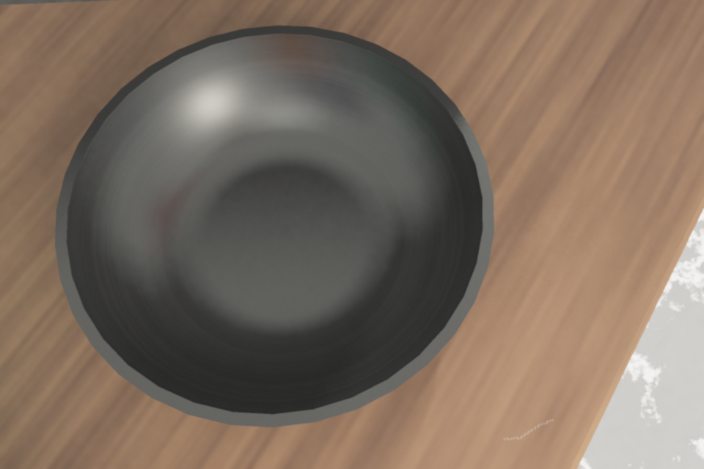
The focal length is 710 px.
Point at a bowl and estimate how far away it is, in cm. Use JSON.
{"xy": [274, 226], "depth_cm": 21.3}
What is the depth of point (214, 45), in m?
0.208
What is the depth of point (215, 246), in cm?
21.0
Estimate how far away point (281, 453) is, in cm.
19.2
